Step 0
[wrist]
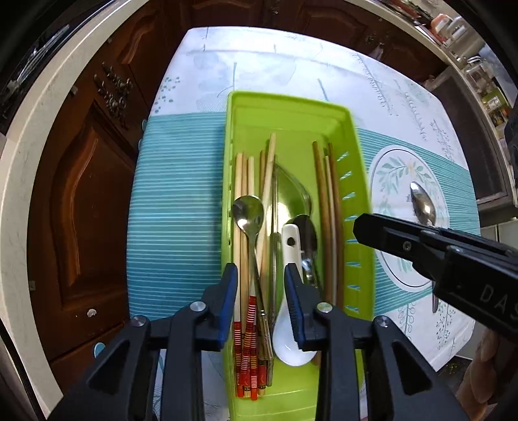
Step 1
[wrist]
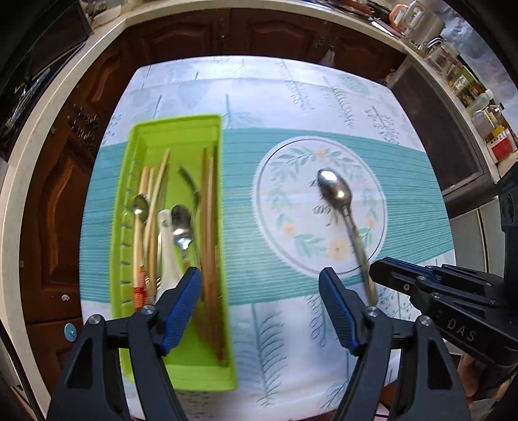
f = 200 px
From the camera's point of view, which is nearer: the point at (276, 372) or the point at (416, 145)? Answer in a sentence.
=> The nearer one is the point at (276, 372).
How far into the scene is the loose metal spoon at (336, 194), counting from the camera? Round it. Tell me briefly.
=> Around 24 cm.
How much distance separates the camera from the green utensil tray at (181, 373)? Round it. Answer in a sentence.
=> It's about 15 cm away.
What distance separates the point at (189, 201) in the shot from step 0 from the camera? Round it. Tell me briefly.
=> About 17 cm from the camera.
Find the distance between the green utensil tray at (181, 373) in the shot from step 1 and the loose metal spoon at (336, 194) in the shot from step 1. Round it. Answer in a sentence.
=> The distance is about 28 cm.
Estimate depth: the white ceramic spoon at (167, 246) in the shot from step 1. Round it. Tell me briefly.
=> 18 cm, roughly.
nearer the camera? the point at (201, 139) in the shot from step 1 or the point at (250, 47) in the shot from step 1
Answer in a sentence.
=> The nearer one is the point at (201, 139) in the shot from step 1.
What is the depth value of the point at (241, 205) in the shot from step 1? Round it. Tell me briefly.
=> Around 23 cm.
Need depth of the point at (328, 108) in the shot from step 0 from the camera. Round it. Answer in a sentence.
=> Its depth is about 16 cm.
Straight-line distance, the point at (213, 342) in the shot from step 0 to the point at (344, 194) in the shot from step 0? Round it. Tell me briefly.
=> Looks like 16 cm.
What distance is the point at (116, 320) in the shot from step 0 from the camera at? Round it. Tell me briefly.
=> 25 cm from the camera.
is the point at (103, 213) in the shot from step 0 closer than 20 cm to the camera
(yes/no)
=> no
